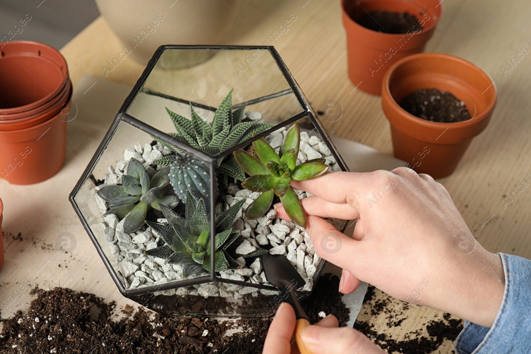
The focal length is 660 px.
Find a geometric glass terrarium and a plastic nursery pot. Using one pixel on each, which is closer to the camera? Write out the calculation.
Geometric glass terrarium: pixel (199, 181), depth ≈ 44.7 cm
Plastic nursery pot: pixel (432, 135), depth ≈ 52.6 cm
Compare the depths: 44.7 < 52.6
Answer: geometric glass terrarium
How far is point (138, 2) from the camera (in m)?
0.552
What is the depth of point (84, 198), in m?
0.475
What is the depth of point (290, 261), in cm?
46.5
